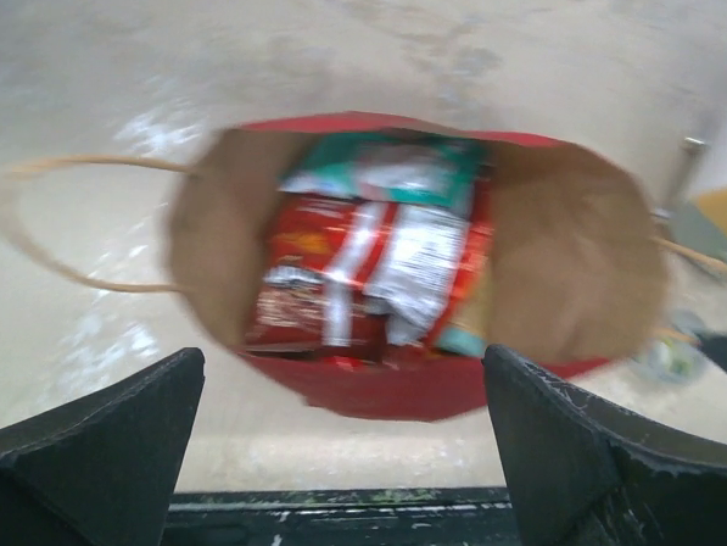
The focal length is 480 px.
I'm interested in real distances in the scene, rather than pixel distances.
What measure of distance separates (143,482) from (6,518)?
4.2 cm

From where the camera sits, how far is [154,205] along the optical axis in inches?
18.74

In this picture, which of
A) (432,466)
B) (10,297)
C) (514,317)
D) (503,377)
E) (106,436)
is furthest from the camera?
(432,466)

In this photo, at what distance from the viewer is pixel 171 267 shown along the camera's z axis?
10.66 inches

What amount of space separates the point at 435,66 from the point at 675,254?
1.363 ft

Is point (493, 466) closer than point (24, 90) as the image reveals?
No

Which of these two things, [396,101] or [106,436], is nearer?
[106,436]

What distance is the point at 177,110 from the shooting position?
0.484 metres

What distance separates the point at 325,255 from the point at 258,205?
0.066 meters

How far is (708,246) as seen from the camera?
576 mm

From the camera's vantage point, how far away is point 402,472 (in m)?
0.535

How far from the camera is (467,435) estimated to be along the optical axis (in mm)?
556

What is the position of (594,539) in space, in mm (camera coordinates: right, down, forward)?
(39, 45, 79)

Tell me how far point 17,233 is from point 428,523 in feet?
1.712

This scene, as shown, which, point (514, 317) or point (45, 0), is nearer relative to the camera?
point (514, 317)

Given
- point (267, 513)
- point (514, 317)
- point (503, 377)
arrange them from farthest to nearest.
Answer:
1. point (267, 513)
2. point (514, 317)
3. point (503, 377)

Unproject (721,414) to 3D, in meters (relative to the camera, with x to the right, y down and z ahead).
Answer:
(0.505, 0.200, 0.654)

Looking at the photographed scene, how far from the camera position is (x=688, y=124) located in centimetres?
65.3

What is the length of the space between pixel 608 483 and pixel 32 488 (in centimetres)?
8.9

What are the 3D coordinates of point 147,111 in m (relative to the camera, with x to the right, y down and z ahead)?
(-0.218, -0.163, 0.477)

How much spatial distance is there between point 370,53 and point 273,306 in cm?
33.8

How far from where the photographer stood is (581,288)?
0.373 meters

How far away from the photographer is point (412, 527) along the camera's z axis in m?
0.531
